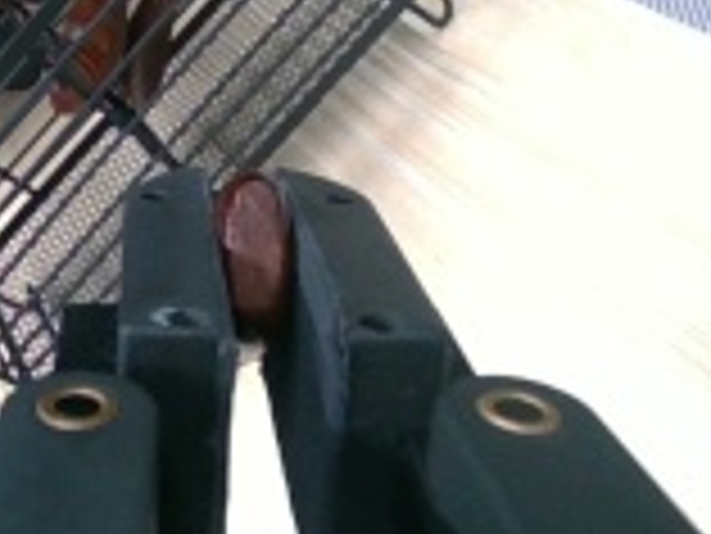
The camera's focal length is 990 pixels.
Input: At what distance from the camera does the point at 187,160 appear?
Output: The point at 187,160 appears at a camera distance of 39.4 cm.
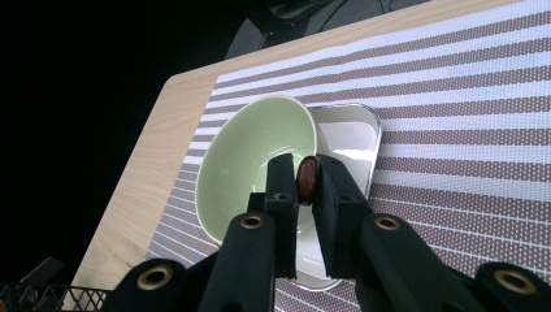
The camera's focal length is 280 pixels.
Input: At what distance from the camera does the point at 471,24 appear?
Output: The point at 471,24 appears at a camera distance of 22.4 cm.
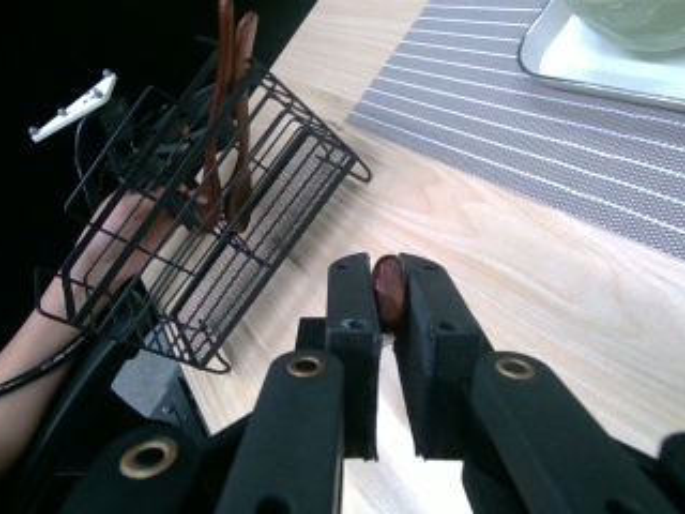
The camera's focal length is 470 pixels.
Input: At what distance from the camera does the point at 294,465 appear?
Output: The point at 294,465 appears at a camera distance of 5.1 cm.
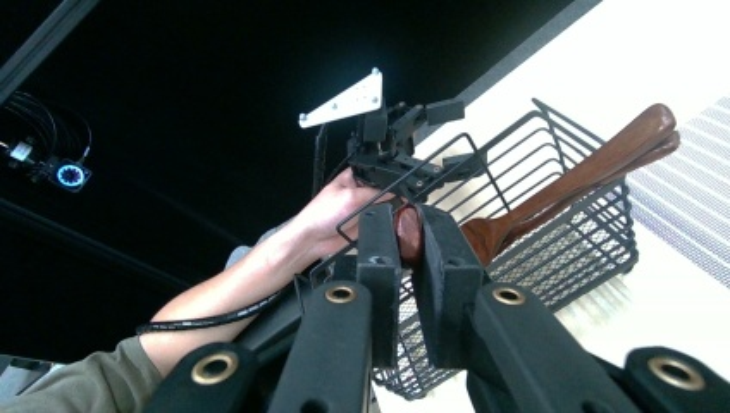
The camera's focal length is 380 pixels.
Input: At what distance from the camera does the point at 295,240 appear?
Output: The point at 295,240 appears at a camera distance of 38.3 cm.
